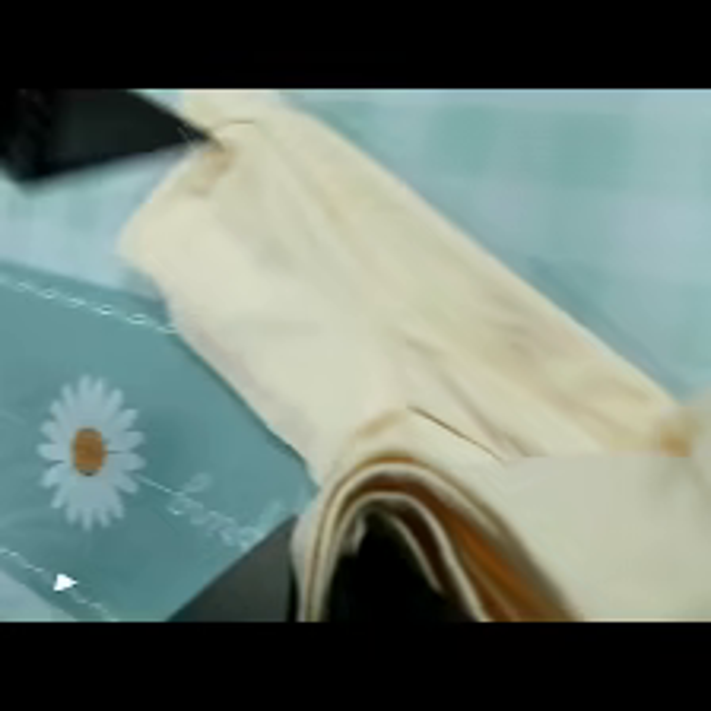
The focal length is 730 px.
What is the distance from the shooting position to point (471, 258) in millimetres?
409

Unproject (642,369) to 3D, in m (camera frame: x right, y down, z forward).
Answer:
(0.170, -0.013, 0.372)

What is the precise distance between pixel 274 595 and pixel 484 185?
1.106ft

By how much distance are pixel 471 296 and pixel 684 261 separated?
0.346 feet

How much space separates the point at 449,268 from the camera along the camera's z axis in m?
0.41

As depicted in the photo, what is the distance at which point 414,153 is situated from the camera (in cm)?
44.6

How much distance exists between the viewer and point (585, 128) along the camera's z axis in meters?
0.39

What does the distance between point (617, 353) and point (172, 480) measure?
0.940 ft

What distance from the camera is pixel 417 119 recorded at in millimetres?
445

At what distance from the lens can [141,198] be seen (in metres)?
0.52

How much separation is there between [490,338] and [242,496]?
0.594ft

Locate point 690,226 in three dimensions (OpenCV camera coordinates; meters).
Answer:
(0.191, -0.084, 0.366)

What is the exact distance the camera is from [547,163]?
0.40 meters

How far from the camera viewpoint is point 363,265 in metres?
0.43

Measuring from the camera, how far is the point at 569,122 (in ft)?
1.30

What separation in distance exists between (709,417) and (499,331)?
0.11 meters

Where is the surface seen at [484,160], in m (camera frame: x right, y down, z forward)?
(0.102, -0.137, 0.423)

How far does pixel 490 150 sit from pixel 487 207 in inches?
1.30
